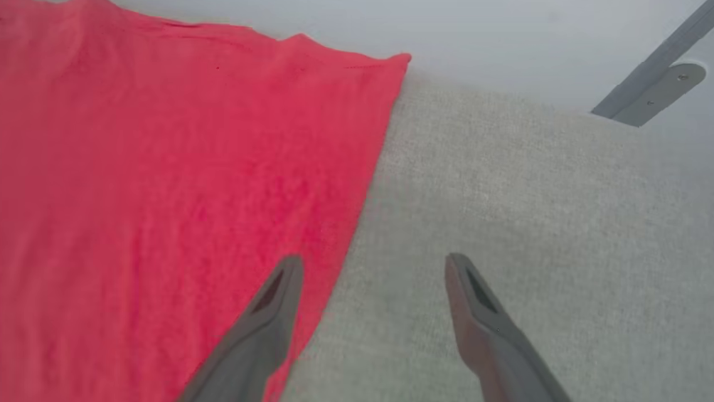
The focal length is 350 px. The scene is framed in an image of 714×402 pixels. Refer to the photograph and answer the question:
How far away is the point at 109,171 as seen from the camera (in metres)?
0.238

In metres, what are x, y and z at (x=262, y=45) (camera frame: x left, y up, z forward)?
(0.076, 0.123, 0.280)

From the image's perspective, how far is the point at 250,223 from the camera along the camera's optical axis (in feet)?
0.748

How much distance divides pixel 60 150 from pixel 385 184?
0.748 ft

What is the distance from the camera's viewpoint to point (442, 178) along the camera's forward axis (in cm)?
24.2

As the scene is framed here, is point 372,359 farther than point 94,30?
No

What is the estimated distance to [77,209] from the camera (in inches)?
8.99

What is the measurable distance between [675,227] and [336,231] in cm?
23.8

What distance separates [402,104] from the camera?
26.4 centimetres

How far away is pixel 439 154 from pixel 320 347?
0.150 metres

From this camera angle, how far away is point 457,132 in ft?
0.837

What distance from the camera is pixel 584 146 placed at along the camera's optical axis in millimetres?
254

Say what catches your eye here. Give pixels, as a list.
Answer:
- bracket [664, 84]

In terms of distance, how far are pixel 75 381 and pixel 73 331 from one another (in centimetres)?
2.7

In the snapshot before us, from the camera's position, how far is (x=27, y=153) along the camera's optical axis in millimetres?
243

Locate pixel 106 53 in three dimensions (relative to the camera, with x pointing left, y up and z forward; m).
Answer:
(0.197, 0.116, 0.274)
